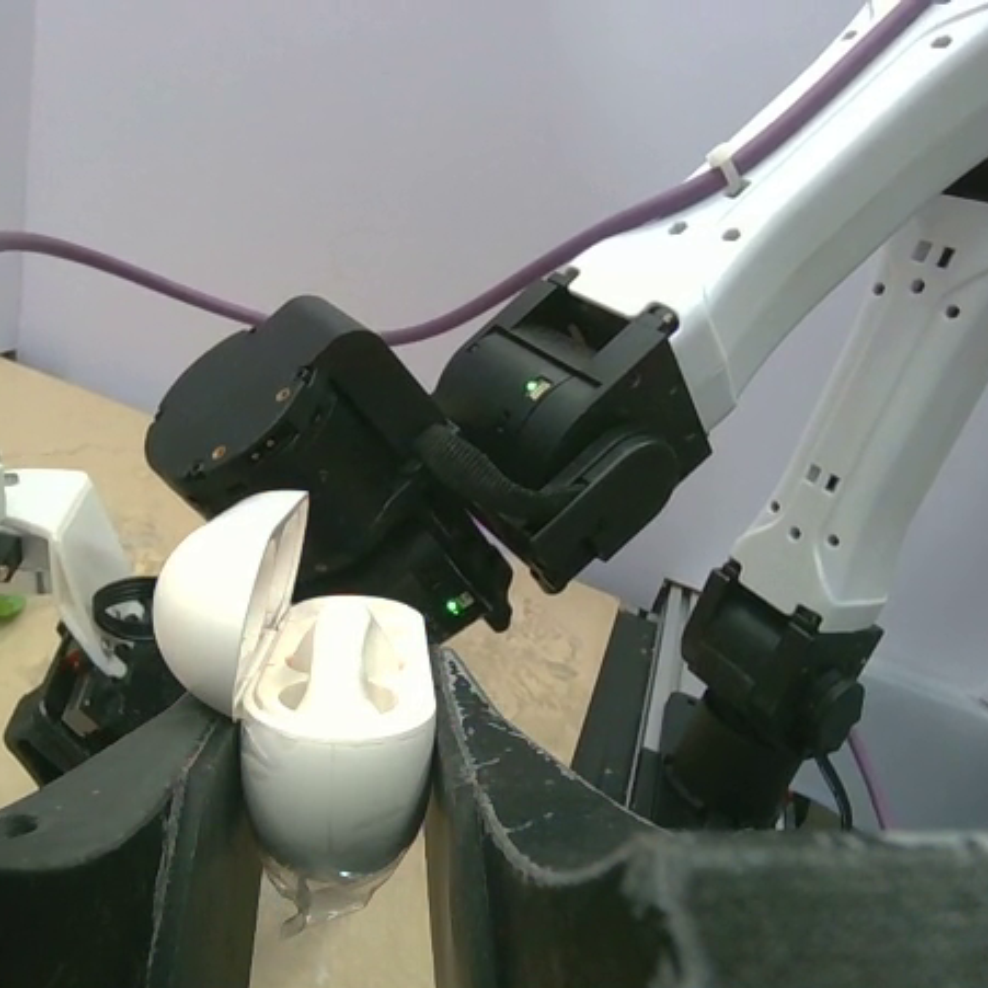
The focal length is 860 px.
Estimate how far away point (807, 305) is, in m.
0.289
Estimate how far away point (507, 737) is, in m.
0.102
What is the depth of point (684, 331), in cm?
26.0
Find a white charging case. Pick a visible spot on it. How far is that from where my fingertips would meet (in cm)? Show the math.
Where the fingertips would meet: pixel (347, 673), depth ~ 14.8 cm
White charging case: pixel (325, 680), depth ~ 10.6 cm
Ahead = object depth - fingertip depth = 10.6 - 14.8 = -4.2 cm
Right of the fingertips ~ 0.0 cm
Down from the fingertips ~ -0.6 cm
Total distance = sqrt(ahead**2 + right**2 + down**2) = sqrt((-4.2)**2 + 0.0**2 + (-0.6)**2) = 4.2 cm
